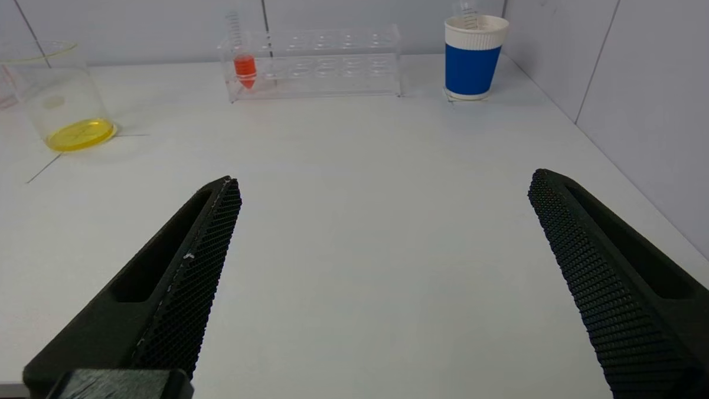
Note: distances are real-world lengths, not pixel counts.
(1) Could you work out the distance between the spot at (657,366) and the spot at (441,143)? Tell me briefly.
Solution: They're about 366 millimetres apart.
(2) what's the gap in depth from the spot at (657,366) to the spot at (459,391)
Tell me briefly.
Solution: 141 millimetres more distance.
(3) What is the depth value of the spot at (62,301)? Tell me briefly.
Solution: It's roughly 270 millimetres from the lens.
(4) Which is the far one, the spot at (2,64) or the spot at (637,379)? Tell me briefly.
Solution: I'd go with the spot at (2,64).
